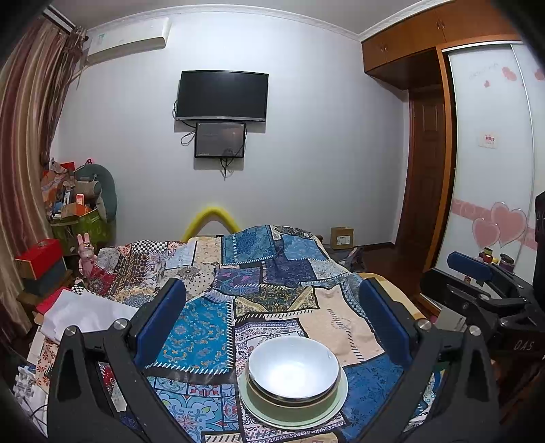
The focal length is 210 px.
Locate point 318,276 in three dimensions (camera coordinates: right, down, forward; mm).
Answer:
(171, 213, 759)

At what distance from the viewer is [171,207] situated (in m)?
1.624

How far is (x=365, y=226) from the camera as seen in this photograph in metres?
2.213

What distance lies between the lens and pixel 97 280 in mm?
716

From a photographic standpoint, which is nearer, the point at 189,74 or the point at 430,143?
the point at 189,74

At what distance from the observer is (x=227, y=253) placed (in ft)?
3.207

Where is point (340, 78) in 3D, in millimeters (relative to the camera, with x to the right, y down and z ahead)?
(681, -1430, 1683)

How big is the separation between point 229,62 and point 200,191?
46.18 inches

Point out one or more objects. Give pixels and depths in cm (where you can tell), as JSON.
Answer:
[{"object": "pale green plate", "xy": [340, 399]}, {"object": "olive-green bowl", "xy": [290, 411]}, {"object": "white bowl", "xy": [293, 367], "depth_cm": 30.5}, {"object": "wardrobe", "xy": [491, 170]}, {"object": "patchwork bedspread", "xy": [272, 279], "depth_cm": 70.5}, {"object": "pink rabbit toy", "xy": [85, 252]}]

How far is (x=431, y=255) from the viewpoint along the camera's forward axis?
1.199 metres

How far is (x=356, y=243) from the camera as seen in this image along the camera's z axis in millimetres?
2247

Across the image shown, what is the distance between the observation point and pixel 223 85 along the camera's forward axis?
1403mm

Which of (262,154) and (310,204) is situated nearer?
(262,154)

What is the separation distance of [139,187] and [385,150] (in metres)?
2.505

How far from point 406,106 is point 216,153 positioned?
2296mm

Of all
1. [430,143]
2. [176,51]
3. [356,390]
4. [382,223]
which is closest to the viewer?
[356,390]

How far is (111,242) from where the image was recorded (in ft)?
4.981

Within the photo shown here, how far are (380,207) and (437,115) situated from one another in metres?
1.286
